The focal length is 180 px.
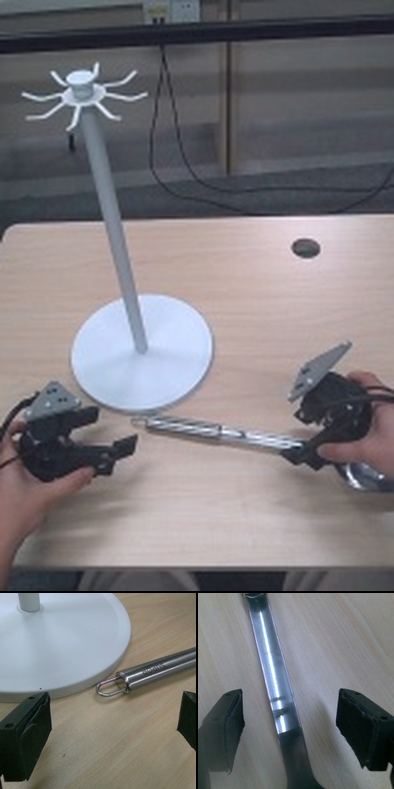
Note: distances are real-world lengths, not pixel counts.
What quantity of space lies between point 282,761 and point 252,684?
59 mm

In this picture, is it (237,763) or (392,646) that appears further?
(392,646)

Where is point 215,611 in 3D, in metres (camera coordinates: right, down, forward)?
(-0.067, -0.067, 0.141)

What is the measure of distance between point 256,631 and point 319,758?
105 millimetres

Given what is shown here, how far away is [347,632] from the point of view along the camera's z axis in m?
0.144

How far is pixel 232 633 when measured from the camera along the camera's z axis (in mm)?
138

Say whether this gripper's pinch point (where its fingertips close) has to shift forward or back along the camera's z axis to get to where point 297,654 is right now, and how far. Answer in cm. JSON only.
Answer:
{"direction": "forward", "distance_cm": 2.5}

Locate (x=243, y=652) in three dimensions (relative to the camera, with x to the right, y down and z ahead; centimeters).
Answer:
(-4.1, -3.0, 13.5)

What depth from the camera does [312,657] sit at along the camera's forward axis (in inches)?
5.41

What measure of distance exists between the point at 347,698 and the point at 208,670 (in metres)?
0.102

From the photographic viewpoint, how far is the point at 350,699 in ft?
0.289

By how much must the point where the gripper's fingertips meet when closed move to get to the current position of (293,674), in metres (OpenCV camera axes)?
(0.003, -0.019, 0.021)

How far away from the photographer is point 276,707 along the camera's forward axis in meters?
0.126

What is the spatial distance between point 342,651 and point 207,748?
4.53 inches

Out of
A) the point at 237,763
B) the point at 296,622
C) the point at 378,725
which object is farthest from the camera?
the point at 296,622

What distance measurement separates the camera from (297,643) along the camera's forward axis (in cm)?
13.9

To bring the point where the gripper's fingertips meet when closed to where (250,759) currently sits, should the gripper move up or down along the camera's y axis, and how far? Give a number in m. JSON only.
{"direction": "down", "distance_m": 0.040}

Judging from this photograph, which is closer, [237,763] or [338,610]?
[237,763]

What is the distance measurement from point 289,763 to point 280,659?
0.075 metres

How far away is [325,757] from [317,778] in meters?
0.014

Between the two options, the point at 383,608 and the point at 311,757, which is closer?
the point at 311,757

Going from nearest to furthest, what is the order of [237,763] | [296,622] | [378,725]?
[378,725] → [237,763] → [296,622]

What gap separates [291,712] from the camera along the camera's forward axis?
0.413ft

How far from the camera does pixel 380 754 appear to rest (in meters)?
0.075

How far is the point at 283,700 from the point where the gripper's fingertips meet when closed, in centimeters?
1.5

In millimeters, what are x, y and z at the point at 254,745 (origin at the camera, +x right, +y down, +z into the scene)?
(-29, 38, 121)

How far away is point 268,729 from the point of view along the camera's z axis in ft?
0.406
